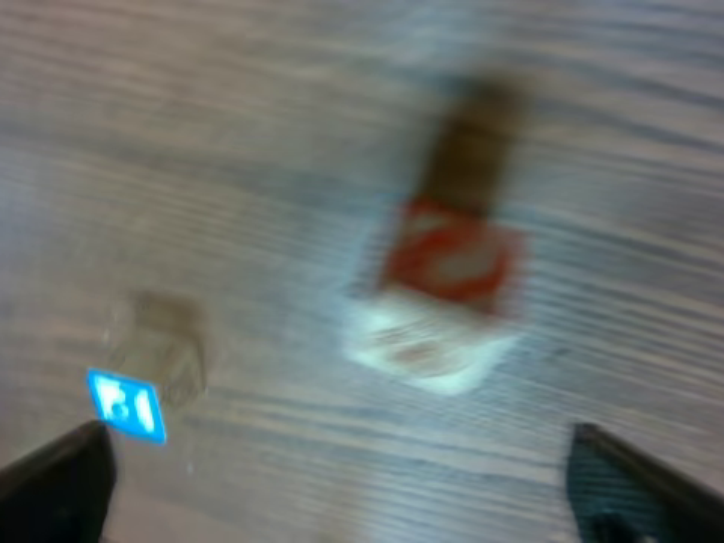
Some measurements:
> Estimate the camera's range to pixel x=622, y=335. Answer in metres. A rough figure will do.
Somewhere near 0.15 metres.
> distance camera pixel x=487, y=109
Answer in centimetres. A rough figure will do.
I'd estimate 13 centimetres.
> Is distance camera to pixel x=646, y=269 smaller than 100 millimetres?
nope
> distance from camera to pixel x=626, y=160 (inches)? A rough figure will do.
The depth is 5 inches.
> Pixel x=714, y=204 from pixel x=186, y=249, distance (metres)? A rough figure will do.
About 0.16 metres apart.
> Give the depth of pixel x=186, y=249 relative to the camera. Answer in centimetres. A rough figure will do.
Estimated at 18 centimetres.
